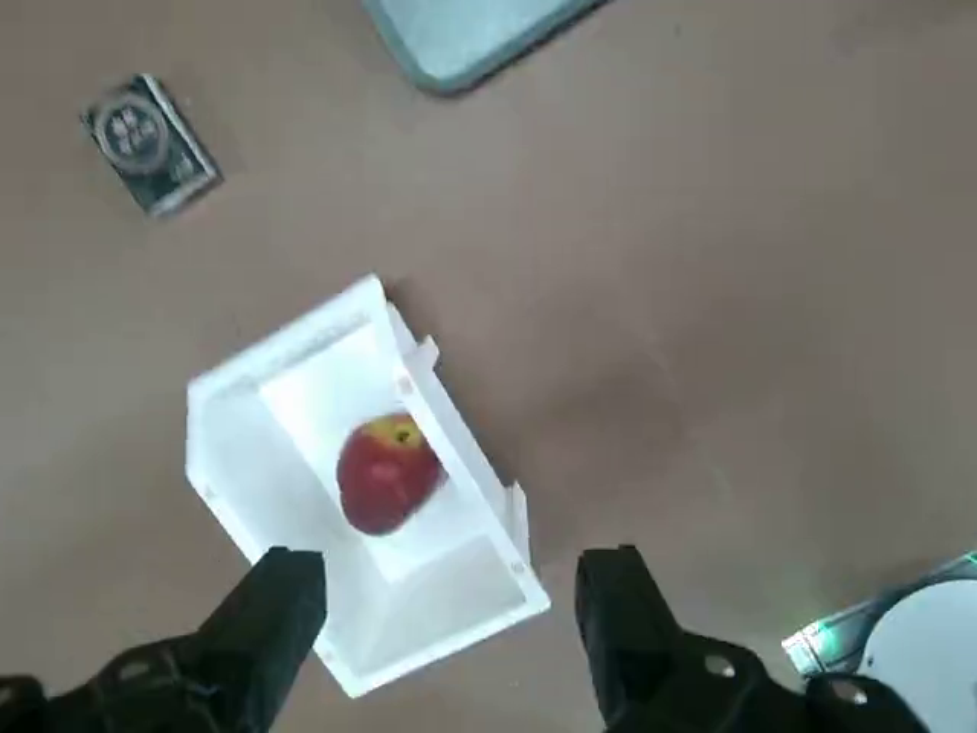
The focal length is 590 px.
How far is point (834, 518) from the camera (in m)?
0.474
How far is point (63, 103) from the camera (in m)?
0.410
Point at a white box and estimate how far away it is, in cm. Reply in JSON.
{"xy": [422, 591], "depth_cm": 46.0}
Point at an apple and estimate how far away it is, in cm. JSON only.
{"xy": [388, 469], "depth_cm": 39.9}
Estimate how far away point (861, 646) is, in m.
0.504
